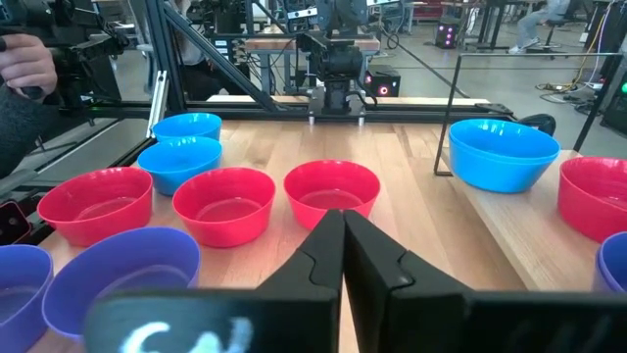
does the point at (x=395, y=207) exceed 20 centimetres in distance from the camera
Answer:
Yes
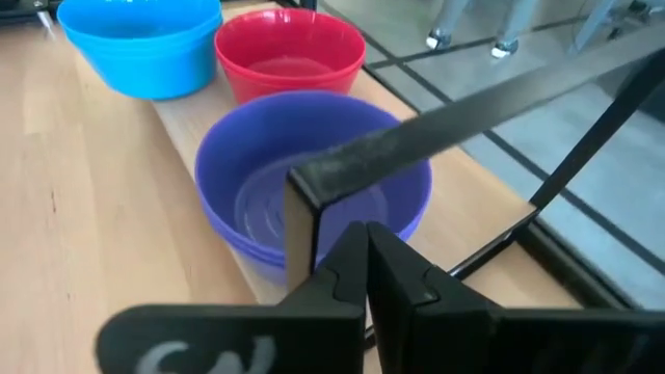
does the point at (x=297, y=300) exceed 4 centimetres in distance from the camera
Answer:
Yes
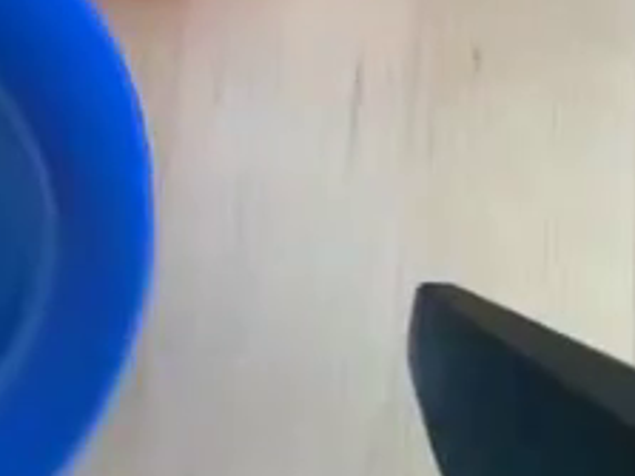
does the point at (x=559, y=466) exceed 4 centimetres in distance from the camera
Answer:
Yes
